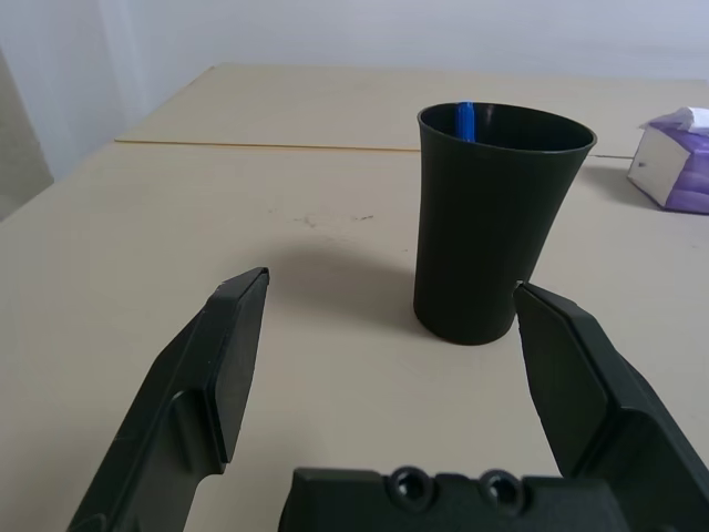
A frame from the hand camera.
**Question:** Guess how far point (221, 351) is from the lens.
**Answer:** ~8.7 cm

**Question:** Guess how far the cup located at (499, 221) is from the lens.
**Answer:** ~20.0 cm

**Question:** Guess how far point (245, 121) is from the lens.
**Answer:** ~60.8 cm

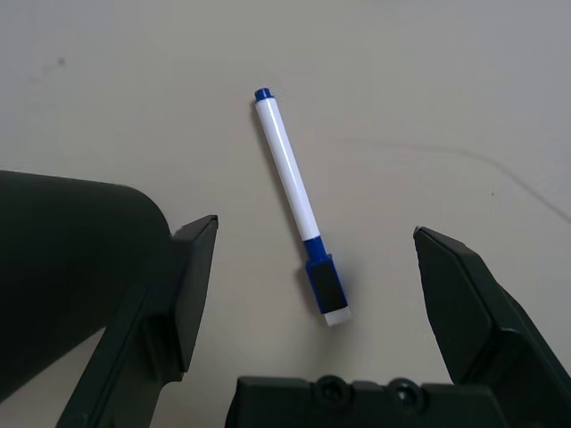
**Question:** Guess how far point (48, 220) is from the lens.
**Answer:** ~10.4 cm

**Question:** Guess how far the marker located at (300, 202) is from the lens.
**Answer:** ~16.9 cm

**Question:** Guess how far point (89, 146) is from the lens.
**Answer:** ~18.7 cm

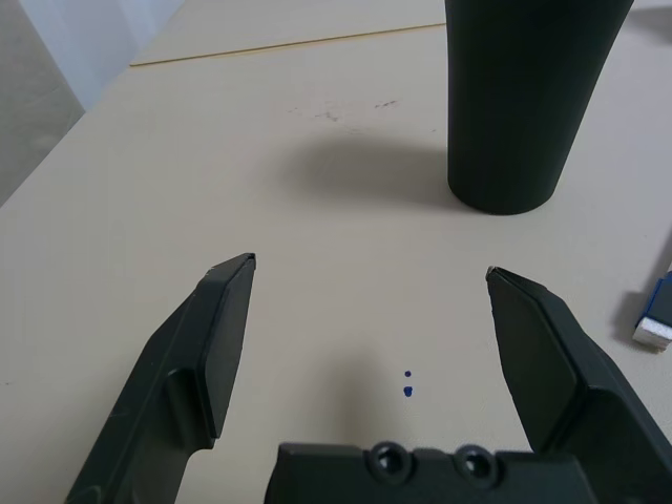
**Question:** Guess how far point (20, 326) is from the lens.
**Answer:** ~25.4 cm

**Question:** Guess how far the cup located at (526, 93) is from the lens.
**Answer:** ~19.3 cm

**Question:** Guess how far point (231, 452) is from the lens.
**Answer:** ~17.7 cm

